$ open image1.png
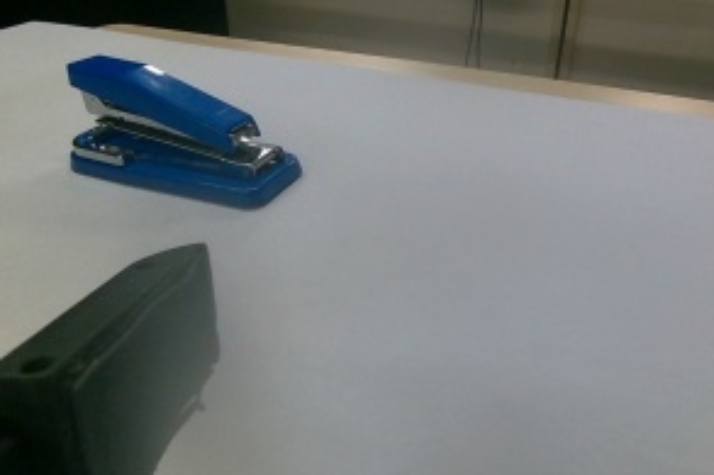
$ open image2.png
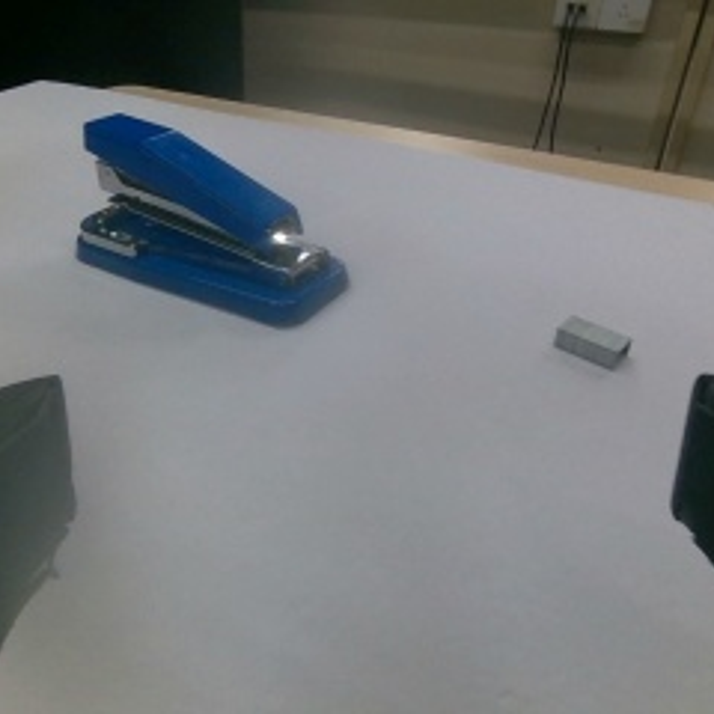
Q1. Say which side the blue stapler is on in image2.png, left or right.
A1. left

